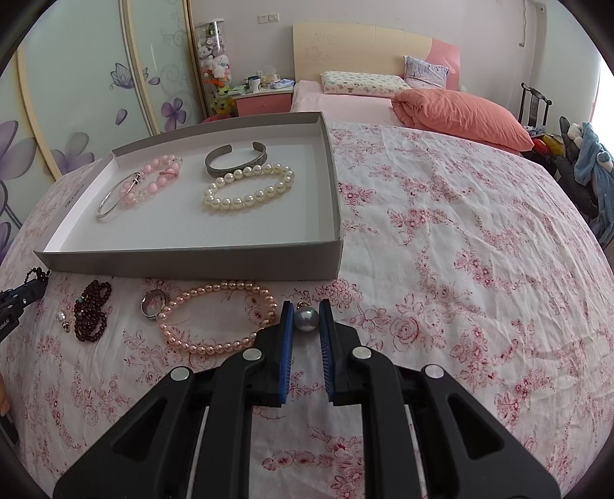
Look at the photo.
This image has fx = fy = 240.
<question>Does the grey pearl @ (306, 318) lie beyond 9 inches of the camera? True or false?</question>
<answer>False.</answer>
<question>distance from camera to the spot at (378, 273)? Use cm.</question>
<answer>14.3 centimetres.</answer>
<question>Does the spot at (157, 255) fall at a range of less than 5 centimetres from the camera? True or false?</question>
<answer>False.</answer>
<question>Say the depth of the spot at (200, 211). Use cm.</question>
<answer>18.5 centimetres.</answer>
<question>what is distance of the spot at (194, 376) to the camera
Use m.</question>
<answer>0.065 metres.</answer>
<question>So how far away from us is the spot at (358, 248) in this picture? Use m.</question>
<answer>0.157 metres.</answer>
